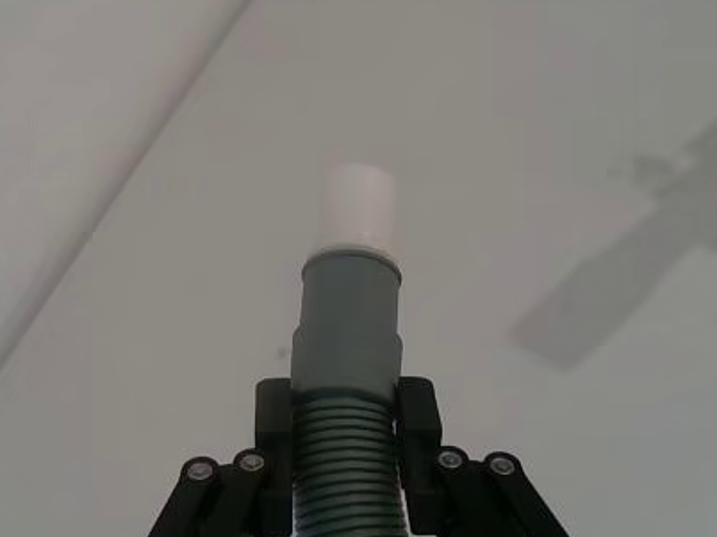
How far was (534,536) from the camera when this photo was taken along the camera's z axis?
12.7 cm

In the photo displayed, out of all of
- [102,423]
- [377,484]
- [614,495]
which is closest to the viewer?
[377,484]

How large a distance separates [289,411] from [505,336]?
17.1 centimetres

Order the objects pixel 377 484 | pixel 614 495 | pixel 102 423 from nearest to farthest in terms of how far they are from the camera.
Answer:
1. pixel 377 484
2. pixel 614 495
3. pixel 102 423

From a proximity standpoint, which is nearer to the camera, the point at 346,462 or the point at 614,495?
the point at 346,462

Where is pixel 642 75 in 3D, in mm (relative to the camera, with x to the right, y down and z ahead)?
(144, -97, 371)

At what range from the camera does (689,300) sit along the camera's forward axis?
0.979 ft

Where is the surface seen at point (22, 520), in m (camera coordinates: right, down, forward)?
(-0.166, 0.124, 0.329)

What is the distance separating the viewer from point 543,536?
0.419 feet

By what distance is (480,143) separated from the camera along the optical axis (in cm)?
37.6

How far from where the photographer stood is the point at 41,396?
371 millimetres

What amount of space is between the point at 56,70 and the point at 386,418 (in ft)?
1.047

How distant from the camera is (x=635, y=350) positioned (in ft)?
0.954

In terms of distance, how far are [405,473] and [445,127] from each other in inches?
10.65

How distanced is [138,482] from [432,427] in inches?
8.67

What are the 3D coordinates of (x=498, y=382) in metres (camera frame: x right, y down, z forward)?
(0.059, 0.048, 0.297)

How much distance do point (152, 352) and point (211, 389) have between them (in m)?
0.047

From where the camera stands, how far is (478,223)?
347 millimetres

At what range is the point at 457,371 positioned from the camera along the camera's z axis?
12.04 inches

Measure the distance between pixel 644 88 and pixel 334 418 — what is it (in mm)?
284

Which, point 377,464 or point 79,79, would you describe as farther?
point 79,79

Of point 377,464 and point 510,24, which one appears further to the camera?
point 510,24

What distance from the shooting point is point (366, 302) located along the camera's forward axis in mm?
171
